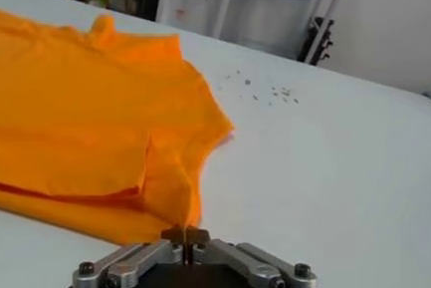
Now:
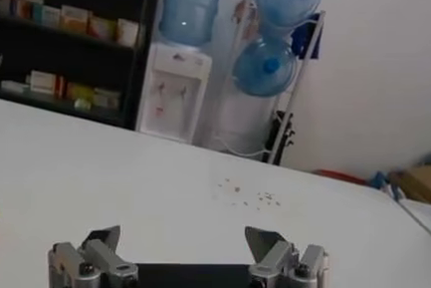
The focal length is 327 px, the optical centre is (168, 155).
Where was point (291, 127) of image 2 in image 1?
[329, 37]
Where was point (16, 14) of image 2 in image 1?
out of view
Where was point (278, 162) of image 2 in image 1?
hidden
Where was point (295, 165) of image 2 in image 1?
hidden
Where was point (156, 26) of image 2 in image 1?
out of view
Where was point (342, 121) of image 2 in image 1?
[392, 31]
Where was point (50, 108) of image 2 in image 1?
hidden
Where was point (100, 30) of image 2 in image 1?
out of view
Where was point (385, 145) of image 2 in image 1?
out of view
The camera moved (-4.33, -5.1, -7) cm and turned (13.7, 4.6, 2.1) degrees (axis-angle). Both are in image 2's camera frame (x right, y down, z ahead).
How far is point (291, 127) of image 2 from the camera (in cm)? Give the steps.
In image 1: (329, 37)
Lens distortion: small
Corrected for the turn = (329, 37) rotated by (-13.7, -4.6, -2.1) degrees = (287, 117)
Disparity in y = 117 - 127 = -10 px
Pixels from centre = 117 - 155 = -38 px
Depth = (focal length × move down - pixels from centre × move ahead) / disparity = (327 × (-5.1) - (-38) × (-7)) / (-10) = (-1667.7 - 266) / (-10) = -1933.7 / (-10) = 193.4 cm
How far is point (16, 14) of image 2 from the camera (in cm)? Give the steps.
In image 1: out of view, so can't triangulate
Depth ≈ 180.2 cm
